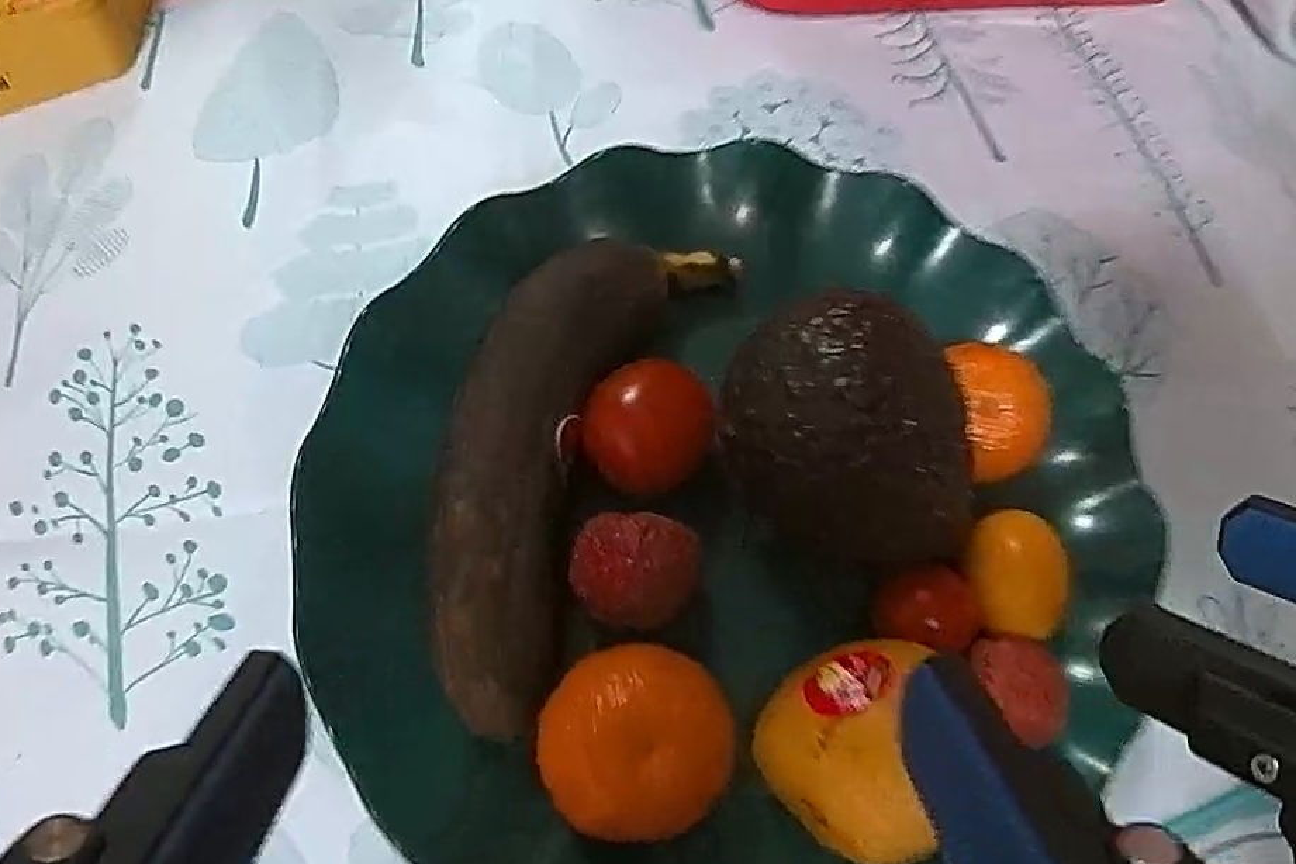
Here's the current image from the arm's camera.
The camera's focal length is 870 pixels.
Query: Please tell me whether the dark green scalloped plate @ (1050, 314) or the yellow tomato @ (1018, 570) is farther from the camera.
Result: the dark green scalloped plate
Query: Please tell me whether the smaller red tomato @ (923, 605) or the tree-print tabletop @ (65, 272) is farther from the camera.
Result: the tree-print tabletop
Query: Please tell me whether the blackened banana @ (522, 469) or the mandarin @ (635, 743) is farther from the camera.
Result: the blackened banana
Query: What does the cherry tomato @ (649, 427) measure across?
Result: approx. 3.5 cm
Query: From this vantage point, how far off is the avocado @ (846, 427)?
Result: approx. 18.9 cm
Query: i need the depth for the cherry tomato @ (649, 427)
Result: approx. 21.3 cm
